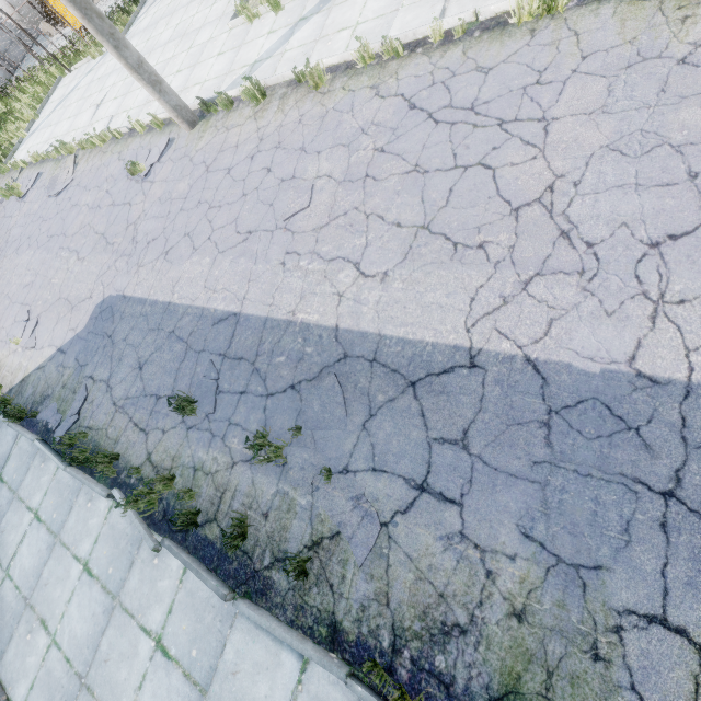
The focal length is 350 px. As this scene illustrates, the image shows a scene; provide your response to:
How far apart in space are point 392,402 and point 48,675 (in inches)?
248

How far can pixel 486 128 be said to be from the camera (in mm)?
4809

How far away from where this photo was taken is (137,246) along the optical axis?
27.0ft

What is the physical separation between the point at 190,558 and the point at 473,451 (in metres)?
3.81

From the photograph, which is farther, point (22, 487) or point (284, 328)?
point (22, 487)

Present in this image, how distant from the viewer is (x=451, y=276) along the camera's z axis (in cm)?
427

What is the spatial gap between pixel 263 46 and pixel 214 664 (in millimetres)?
12274

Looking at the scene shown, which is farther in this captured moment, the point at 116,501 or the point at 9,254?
the point at 9,254

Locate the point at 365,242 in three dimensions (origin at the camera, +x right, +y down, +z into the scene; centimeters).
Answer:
(21, -157, 509)

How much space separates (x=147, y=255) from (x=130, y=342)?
7.12 feet

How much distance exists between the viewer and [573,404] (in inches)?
128

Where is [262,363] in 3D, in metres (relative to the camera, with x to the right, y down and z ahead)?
(-1.30, 0.19, 5.19)

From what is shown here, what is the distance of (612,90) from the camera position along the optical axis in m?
4.16

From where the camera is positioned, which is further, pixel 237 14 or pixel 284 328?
pixel 237 14

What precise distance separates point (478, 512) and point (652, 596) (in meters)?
1.29

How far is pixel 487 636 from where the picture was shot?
9.73ft

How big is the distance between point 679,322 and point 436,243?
257 cm

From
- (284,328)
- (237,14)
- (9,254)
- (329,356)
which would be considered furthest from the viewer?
(9,254)

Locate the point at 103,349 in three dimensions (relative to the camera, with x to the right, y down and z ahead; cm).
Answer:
(-516, -1, 733)

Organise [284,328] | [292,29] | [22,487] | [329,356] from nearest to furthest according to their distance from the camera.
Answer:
[329,356]
[284,328]
[22,487]
[292,29]

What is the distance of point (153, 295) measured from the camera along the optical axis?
283 inches

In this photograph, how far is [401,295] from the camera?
4.51 m

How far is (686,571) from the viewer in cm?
259
